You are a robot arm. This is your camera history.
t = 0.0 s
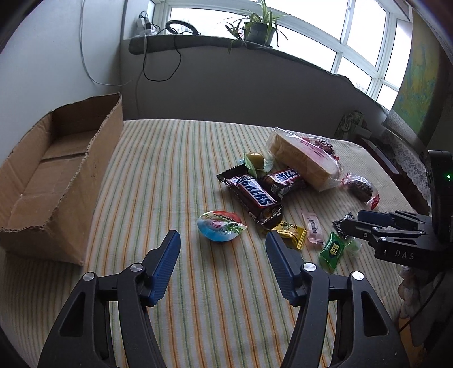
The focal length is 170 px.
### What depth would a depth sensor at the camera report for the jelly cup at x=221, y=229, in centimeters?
13.7 centimetres.

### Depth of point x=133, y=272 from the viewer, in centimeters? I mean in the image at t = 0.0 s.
6.7 centimetres.

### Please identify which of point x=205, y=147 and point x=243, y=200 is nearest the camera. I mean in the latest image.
Point x=243, y=200.

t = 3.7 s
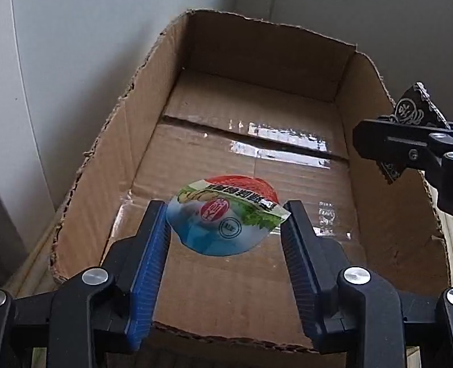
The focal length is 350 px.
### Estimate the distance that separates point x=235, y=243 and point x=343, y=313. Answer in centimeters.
4.1 centimetres.

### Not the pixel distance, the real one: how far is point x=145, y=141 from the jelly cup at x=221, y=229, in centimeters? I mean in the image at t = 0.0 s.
18.6 centimetres.

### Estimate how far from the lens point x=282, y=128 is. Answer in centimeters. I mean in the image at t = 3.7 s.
27.8 centimetres.

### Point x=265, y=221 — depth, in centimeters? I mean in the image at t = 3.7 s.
10.9 centimetres.

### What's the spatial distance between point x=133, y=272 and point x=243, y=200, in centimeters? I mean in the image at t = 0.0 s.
13.0 centimetres.

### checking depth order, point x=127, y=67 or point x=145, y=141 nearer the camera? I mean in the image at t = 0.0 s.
Point x=145, y=141.

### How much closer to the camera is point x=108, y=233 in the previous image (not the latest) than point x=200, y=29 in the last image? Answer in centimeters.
15.4 centimetres.

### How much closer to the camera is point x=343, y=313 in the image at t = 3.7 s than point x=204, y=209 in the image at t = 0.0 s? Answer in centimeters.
9.5 centimetres.

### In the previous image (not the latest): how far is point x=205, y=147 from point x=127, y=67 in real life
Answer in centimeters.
56.3 centimetres.

